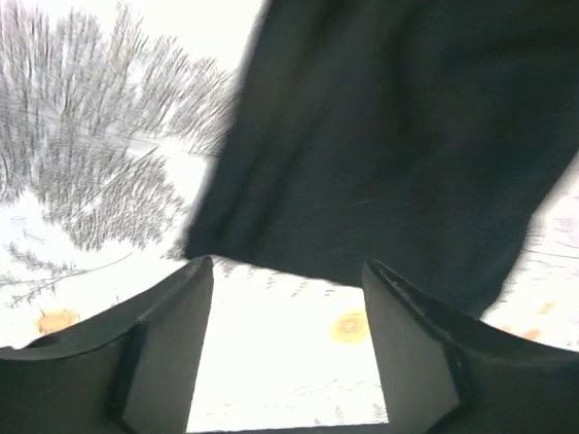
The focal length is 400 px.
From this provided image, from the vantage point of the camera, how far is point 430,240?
9.19 inches

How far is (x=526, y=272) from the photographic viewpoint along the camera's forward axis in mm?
292

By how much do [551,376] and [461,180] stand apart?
0.600 feet

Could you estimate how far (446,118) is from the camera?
18.9cm

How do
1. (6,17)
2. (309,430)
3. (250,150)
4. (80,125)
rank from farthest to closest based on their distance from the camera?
(309,430) > (250,150) > (80,125) > (6,17)

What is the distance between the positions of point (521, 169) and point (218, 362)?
211mm

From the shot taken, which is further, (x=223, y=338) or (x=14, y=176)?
(x=223, y=338)

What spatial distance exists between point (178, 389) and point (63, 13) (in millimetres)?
127

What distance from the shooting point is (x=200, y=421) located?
0.922 feet

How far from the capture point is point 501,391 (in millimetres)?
54

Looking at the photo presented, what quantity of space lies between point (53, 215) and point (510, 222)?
243 mm

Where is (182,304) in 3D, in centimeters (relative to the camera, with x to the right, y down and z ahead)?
(-3.0, 2.5, 11.3)

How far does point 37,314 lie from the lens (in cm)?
19.6

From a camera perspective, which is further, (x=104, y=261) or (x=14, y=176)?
(x=104, y=261)

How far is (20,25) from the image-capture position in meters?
0.133

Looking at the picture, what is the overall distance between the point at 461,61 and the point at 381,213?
81 millimetres

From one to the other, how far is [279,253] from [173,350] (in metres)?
0.113

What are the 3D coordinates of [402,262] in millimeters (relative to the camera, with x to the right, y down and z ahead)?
(67, 27, 239)

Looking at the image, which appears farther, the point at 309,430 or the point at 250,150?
the point at 309,430

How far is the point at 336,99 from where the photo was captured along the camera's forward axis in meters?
0.177

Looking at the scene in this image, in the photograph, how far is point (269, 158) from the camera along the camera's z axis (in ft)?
0.600

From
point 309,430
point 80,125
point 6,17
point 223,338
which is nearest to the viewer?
point 6,17

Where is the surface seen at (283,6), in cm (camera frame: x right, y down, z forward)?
(-0.2, -8.0, 15.2)
